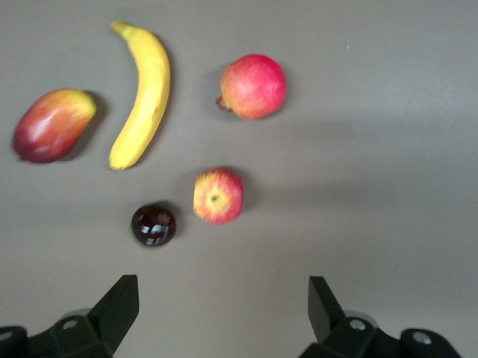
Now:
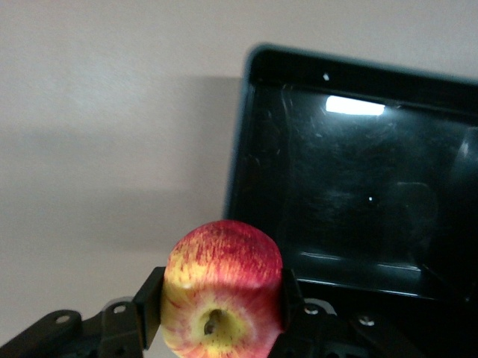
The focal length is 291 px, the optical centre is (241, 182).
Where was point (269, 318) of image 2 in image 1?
moved
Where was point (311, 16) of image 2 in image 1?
[463, 118]
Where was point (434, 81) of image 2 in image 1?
out of view
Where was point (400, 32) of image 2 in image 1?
out of view
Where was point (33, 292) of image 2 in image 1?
[244, 331]
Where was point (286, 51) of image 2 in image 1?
out of view
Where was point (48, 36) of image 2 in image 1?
[272, 146]
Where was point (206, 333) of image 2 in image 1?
moved
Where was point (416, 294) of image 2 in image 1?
out of view
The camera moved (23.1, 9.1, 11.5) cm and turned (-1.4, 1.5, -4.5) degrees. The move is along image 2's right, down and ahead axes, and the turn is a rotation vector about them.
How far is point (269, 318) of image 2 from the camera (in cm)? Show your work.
Same point in image 1: it moved, so can't triangulate
Estimated depth: about 13.2 cm
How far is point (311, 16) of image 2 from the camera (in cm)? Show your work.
Same point in image 1: (463, 118)
Lens distortion: small
Corrected for the turn = (463, 118) rotated by (1.4, -1.5, 4.5) degrees = (457, 129)
Disparity in x = 457 - 311 = 146 px
Pixels from centre = 457 - 241 = 216 px
Depth = (focal length * move right - pixels from centre * move ahead) / disparity = (291 * 23.1 - 216 * 11.5) / 146 = (6722.1 - 2484) / 146 = 4238.1 / 146 = 29.0 cm
